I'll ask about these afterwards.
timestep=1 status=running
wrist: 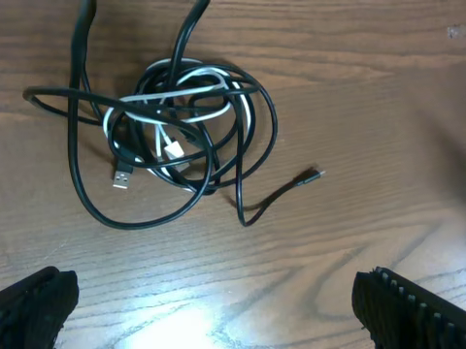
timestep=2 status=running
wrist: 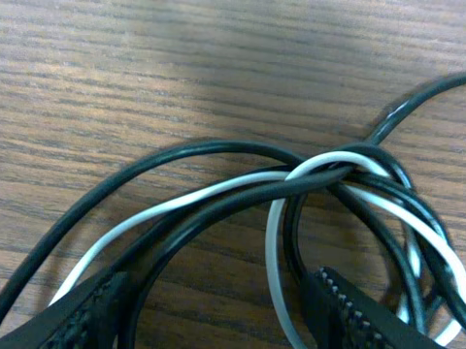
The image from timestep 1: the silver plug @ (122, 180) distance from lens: 10.1 inches
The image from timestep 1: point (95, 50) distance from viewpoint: 10.4 inches
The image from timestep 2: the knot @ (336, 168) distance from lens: 4.1 inches
